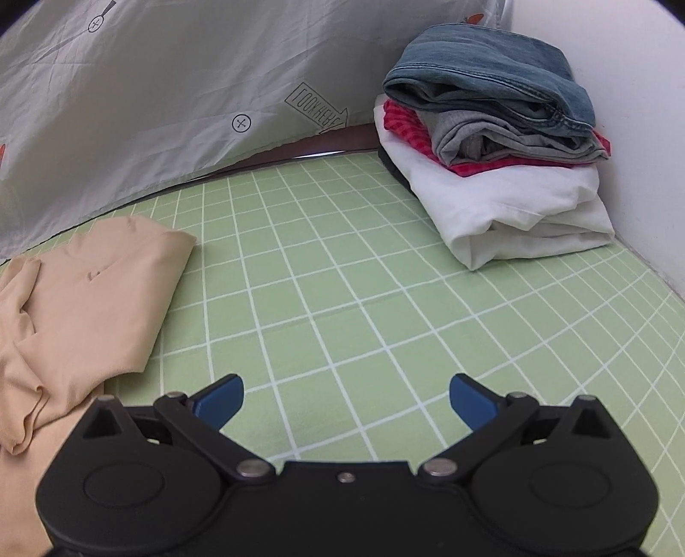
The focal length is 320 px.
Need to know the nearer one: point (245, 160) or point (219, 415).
point (219, 415)
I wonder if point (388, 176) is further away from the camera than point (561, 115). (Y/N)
Y
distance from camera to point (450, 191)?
roughly 26.4 cm
